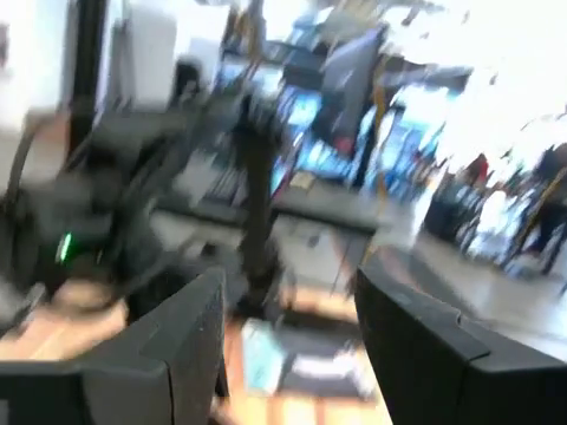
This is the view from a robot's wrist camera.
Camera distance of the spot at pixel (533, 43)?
4.21 m.
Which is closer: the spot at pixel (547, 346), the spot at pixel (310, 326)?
The spot at pixel (310, 326).
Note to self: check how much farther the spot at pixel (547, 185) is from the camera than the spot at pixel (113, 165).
3.96 m.
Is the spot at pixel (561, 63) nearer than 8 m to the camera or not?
Yes.
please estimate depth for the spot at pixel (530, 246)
4.44 m.
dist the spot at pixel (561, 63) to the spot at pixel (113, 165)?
5.19 m.
